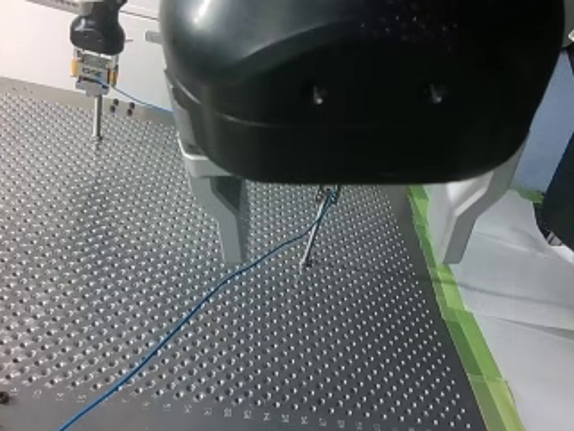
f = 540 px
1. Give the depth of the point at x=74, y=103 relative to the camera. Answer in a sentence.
From where the picture was taken, the point at x=74, y=103 is about 997 mm away.
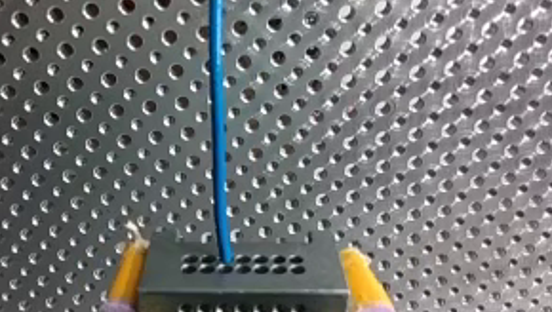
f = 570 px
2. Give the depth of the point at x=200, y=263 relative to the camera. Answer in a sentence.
From where the picture was taken, the point at x=200, y=263 is about 117 mm away.
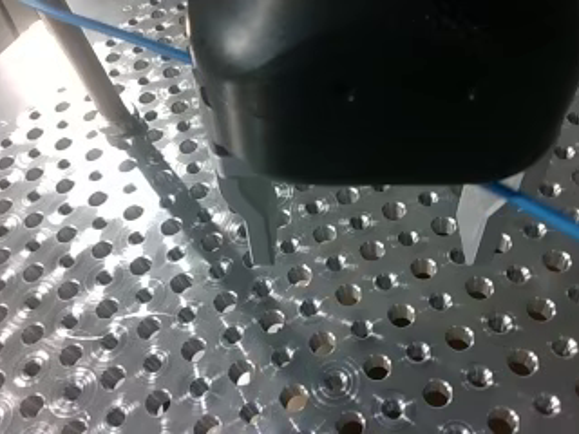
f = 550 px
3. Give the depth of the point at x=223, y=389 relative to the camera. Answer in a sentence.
From where the picture was taken, the point at x=223, y=389 is about 181 mm away.
